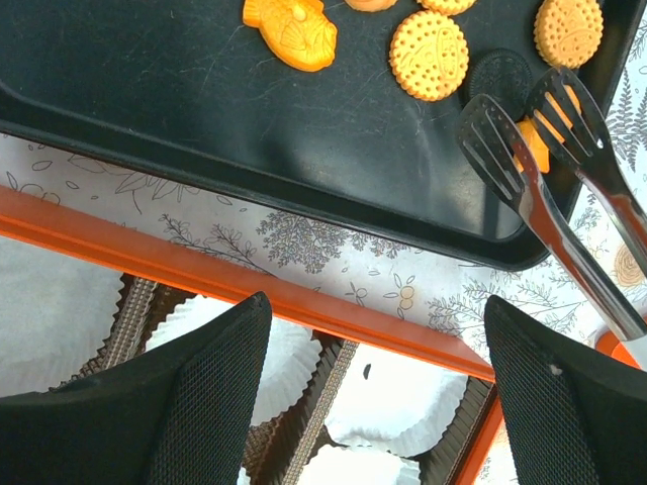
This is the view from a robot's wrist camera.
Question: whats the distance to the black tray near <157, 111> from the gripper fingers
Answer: 16.1 cm.

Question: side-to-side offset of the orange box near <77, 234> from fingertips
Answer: Left 13.0 cm.

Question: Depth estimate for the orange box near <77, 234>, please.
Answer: 18.4 cm.

